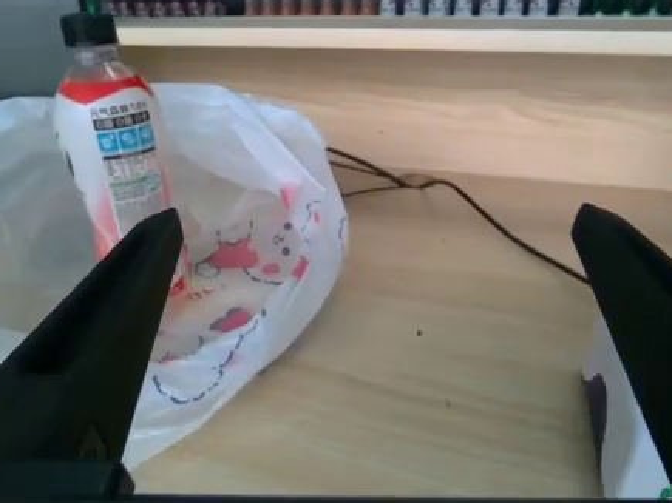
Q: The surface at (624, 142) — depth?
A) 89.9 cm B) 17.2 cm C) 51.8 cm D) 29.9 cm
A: C
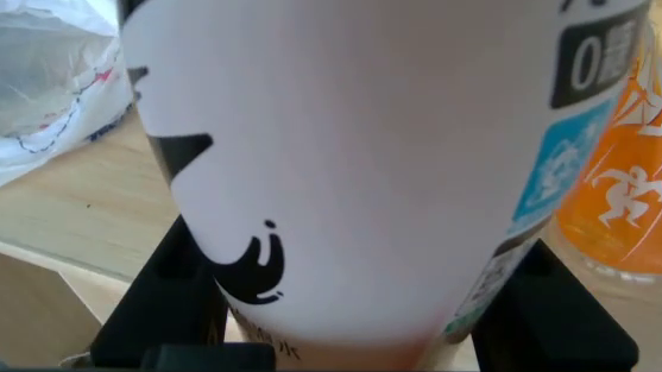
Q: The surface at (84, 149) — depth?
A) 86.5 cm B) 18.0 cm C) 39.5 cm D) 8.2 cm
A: C
